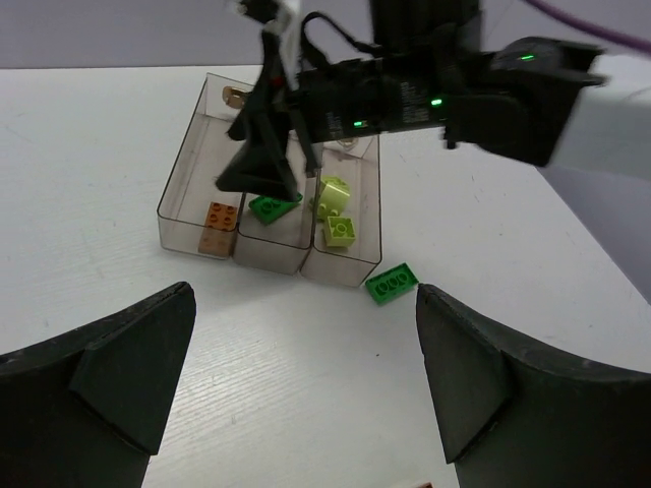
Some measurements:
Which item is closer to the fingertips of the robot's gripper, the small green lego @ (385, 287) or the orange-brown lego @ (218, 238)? The orange-brown lego
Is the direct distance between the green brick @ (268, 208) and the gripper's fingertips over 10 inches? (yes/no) Yes
